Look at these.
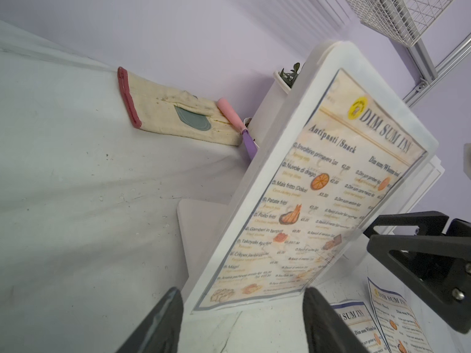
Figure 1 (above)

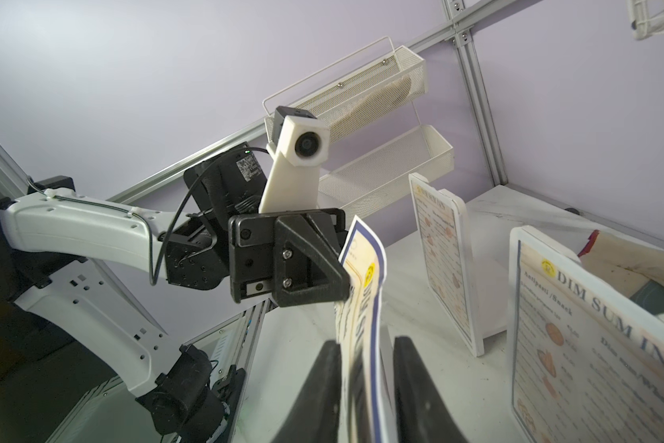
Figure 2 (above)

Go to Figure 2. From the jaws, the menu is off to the right as seen in the photo.
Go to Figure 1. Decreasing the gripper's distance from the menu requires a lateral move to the right.
